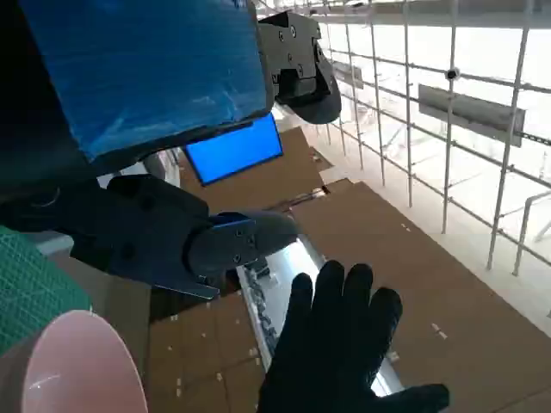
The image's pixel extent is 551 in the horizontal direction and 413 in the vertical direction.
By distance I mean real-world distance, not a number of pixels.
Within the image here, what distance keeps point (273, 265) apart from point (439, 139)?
1.894 metres

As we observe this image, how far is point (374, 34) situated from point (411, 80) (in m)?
0.619

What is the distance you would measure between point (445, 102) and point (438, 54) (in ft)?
1.230

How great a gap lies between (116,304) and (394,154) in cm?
301.4

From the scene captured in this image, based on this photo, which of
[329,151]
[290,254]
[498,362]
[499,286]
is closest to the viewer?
[498,362]

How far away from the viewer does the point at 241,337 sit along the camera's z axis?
8.029 feet

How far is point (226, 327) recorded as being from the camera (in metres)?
2.540

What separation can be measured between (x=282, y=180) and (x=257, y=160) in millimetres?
2175

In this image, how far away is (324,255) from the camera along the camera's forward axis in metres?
2.922

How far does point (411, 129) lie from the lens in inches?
129.17

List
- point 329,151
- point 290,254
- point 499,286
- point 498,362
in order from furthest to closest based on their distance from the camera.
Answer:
point 329,151 → point 290,254 → point 499,286 → point 498,362

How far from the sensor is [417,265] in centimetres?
264.0

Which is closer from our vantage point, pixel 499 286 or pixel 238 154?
pixel 238 154

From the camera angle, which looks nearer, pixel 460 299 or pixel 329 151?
pixel 460 299

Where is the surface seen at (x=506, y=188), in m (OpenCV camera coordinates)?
(1.738, -0.154, 2.502)

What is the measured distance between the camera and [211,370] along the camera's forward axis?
88.74 inches

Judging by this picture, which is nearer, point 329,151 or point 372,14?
point 372,14

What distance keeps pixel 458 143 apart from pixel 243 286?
2.154m

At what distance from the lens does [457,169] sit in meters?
2.903

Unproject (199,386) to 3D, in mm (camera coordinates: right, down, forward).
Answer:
(-485, 1152, 2167)

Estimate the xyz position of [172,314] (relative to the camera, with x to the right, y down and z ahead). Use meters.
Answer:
(-0.826, 0.861, 2.735)

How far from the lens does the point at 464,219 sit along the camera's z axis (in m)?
3.035

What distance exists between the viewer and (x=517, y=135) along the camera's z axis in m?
2.239
